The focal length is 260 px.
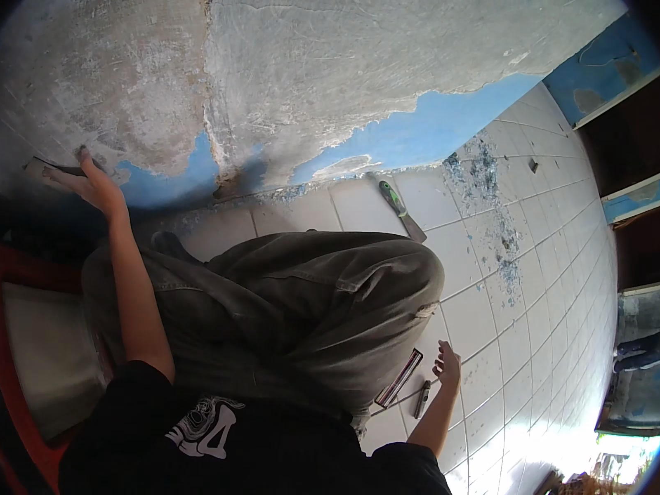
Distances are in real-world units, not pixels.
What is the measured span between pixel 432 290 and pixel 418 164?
0.510 meters

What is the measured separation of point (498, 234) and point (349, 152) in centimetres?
61.9

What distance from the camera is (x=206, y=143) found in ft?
1.133

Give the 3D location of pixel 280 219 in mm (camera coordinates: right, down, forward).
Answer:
(-119, -68, 599)

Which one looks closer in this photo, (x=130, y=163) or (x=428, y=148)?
(x=130, y=163)

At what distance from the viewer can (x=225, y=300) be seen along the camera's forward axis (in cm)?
37.9

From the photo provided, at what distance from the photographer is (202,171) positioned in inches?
16.60

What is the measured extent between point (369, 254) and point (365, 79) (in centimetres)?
26.7

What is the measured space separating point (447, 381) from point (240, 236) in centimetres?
56.0

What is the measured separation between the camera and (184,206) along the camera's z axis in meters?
0.519

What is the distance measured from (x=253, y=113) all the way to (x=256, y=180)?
22.3 centimetres

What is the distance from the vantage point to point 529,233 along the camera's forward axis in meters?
0.823

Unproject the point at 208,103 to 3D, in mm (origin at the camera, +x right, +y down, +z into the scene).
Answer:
(-157, -189, 266)

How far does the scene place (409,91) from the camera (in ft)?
1.207

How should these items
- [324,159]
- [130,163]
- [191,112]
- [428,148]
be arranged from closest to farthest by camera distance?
[191,112]
[130,163]
[324,159]
[428,148]

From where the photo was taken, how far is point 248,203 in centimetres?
58.8

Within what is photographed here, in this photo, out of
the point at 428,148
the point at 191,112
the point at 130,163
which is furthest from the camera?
the point at 428,148

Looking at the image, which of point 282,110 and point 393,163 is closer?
point 282,110

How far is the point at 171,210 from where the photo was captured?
50.2cm

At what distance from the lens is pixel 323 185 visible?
2.133 ft

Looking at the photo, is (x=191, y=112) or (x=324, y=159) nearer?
(x=191, y=112)

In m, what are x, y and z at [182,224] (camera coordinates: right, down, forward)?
(-0.353, -0.058, 0.538)

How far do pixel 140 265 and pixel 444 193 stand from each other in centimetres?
80.1
